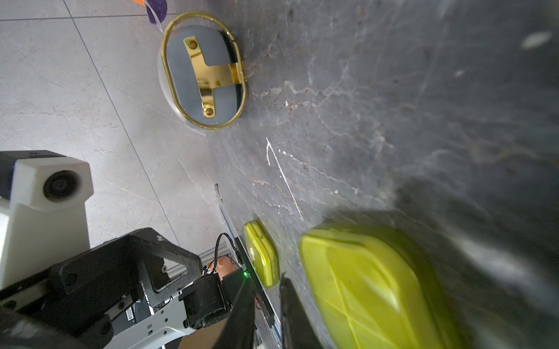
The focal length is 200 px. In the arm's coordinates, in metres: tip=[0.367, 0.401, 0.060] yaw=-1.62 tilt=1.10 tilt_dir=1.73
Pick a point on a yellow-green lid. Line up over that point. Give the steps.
Yellow-green lid: pixel (263, 255)
Where the gripper would land: (317, 260)
Error right in the image ~ -0.087 m
Error up in the image ~ -0.123 m (measured in the arm's xy plane; from this camera angle, the point appears above the landing spot)
Image right, in the arm's axes = (cos(yaw), sin(yaw)) = (cos(-1.62), sin(-1.62)) = (-0.049, -0.999)
Image up, in the arm's axes = (-sin(yaw), cos(yaw)) = (0.999, -0.049)
Move = error right * image right + error up * image up = -0.087 * (-0.049, -0.999) + (-0.123) * (0.999, -0.049) = (-0.119, 0.093) m
New position = tip + move = (0.367, 0.401) + (-0.119, 0.093) = (0.248, 0.494) m
Length of the move = sqrt((-0.119)**2 + 0.093**2) = 0.151 m
Lined up before moving (within 0.02 m)? 0.151 >= 0.02, so no
